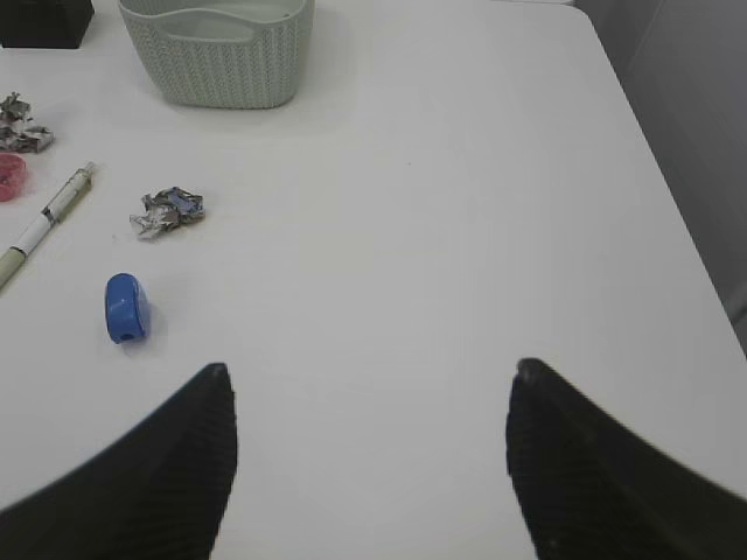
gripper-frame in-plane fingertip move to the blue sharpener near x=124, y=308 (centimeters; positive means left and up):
(+14.5, -9.9)
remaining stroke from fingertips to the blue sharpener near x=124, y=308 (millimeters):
209
